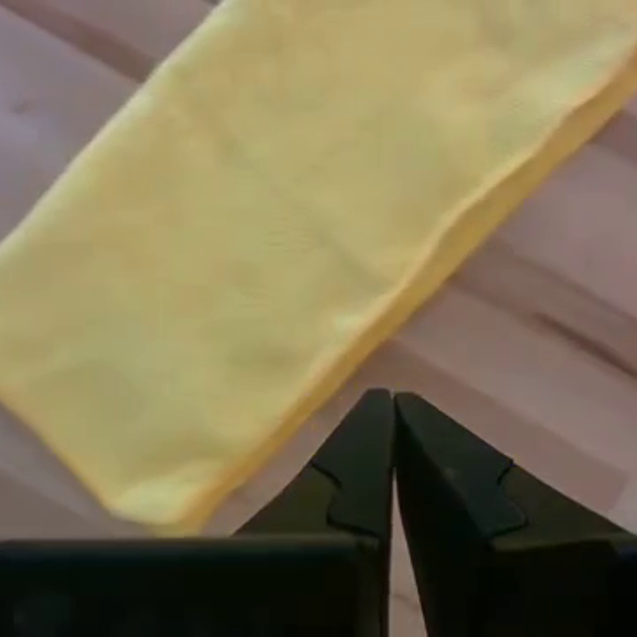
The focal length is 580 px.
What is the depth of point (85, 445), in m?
0.25
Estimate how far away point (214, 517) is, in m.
0.25
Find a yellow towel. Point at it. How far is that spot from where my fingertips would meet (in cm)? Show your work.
Where the fingertips would meet: pixel (407, 415), depth ≈ 10.9 cm
Yellow towel: pixel (344, 131), depth ≈ 24.0 cm
Forward = object depth − fingertip depth = 24.0 − 10.9 = 13.1 cm
Right of the fingertips ≈ -1.4 cm
Down from the fingertips ≈ -9.6 cm
Distance = √(forward² + right² + down²) = √(13.1² + (-1.4)² + (-9.6)²) = 16.3 cm
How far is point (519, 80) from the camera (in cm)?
23.1
